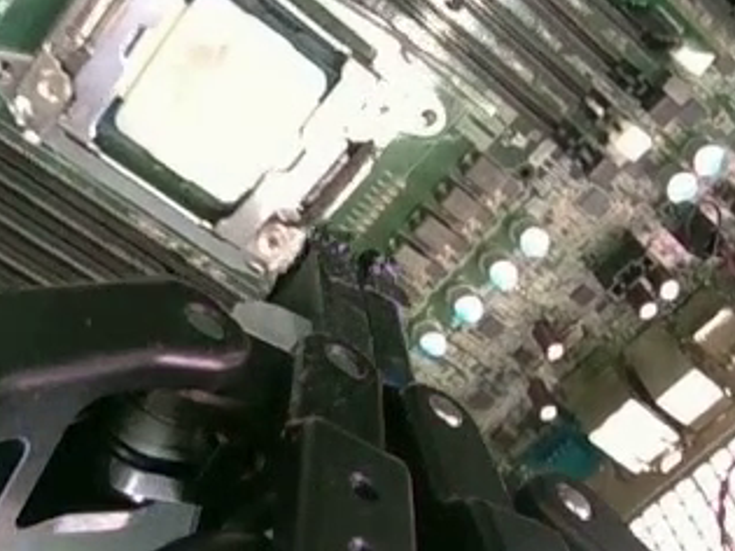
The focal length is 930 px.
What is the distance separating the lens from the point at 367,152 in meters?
0.25

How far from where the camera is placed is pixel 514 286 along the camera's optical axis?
274mm

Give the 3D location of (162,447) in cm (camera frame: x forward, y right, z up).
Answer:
(10.5, -2.4, -2.0)

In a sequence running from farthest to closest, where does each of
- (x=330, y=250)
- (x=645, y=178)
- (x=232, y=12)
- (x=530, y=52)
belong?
(x=645, y=178)
(x=530, y=52)
(x=232, y=12)
(x=330, y=250)

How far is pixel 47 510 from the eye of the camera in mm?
97

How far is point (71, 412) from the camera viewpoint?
0.09 metres

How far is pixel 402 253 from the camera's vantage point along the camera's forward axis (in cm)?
25.9

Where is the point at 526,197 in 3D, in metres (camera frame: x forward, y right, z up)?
(0.263, 0.043, 0.021)

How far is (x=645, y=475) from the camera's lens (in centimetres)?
27.9

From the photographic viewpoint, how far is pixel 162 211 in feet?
0.82

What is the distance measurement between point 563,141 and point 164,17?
108 mm

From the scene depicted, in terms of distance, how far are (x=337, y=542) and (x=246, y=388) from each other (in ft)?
0.12

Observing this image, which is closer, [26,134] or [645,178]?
[26,134]

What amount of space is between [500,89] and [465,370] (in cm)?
8.6

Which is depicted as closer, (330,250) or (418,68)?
(330,250)

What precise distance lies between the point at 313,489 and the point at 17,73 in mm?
179

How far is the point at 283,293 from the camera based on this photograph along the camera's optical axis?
155 millimetres
